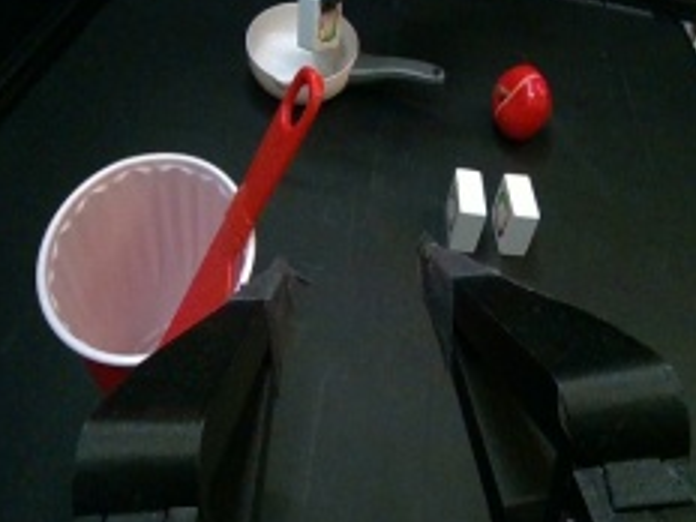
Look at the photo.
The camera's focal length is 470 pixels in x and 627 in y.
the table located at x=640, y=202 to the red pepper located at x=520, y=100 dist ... 0.14 m
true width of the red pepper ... 0.05 m
